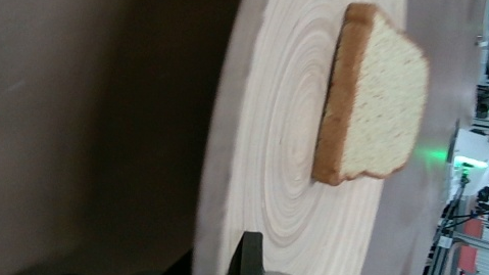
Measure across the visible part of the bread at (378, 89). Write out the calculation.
Actual size ~ 9.7 cm
Edges: (360, 175), (392, 25)
Apparent size = sqrt((392 - 360)**2 + (175 - 25)**2) = 153 px
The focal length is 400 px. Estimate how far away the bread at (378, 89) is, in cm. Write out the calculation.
Depth = focal length * actual size / apparent size = 400 * 9.7 / 153 = 25.4 cm
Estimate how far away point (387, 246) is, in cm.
57.9
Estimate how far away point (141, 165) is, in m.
0.15
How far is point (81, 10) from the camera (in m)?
0.12
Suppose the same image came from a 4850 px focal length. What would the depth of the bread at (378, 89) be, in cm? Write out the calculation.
Depth = focal length * actual size / apparent size = 4850 * 9.7 / 153 = 307.5 cm
